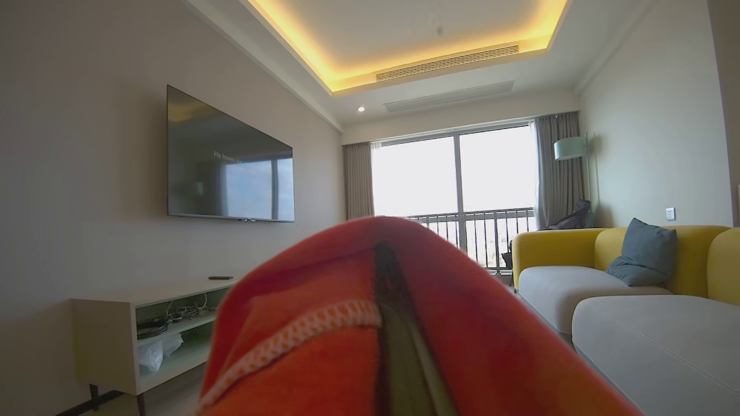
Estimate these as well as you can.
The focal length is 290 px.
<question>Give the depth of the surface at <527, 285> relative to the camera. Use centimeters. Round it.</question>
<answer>220 cm.</answer>
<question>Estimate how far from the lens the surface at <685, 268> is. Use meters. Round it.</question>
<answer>1.24 m.</answer>
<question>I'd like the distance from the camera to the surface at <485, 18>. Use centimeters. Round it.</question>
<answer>235 cm.</answer>
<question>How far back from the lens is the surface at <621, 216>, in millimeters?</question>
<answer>2310 mm.</answer>
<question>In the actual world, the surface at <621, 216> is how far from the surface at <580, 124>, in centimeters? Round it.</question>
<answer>118 cm.</answer>
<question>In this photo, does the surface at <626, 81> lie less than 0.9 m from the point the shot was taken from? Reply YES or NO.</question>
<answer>NO.</answer>
